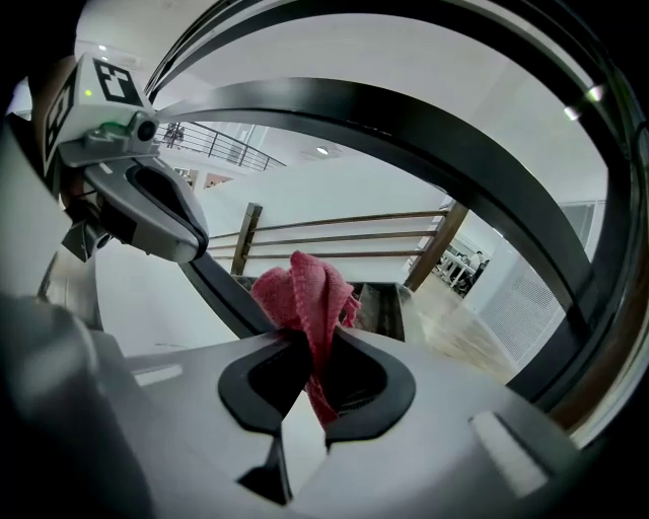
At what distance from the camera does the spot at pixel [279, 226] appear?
1.57 m.
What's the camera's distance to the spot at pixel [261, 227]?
Around 1.69 m.
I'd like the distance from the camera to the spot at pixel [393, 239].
Somewhere near 1.20 m.
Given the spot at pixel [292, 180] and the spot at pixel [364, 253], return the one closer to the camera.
The spot at pixel [364, 253] is closest.
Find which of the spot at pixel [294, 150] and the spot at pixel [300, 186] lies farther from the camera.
The spot at pixel [294, 150] is further away.
